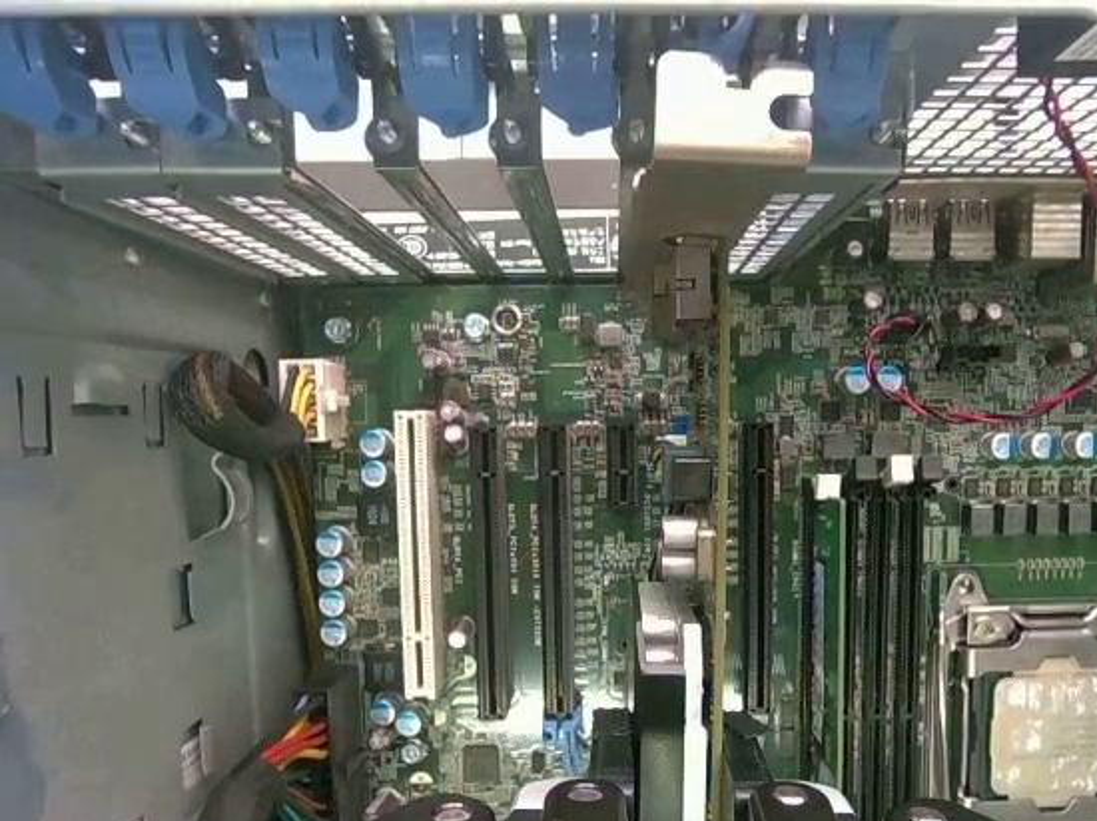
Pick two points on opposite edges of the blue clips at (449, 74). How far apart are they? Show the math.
Physical size ≈ 1.2 cm
Opposite edges: (401, 80), (484, 70)
Apparent size = √((484 - 401)² + (80 - 70)²) = 84 px
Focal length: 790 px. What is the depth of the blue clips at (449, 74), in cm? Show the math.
Distance from the camera = focal length · physical size / apparent size = 790 · 1.2 / 84 = 11.3 cm
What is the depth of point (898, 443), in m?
0.24
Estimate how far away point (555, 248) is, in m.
0.20
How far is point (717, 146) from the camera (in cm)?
12.3
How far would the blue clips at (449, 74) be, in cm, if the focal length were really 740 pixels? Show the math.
Distance from the camera = focal length · physical size / apparent size = 740 · 1.2 / 84 = 10.6 cm
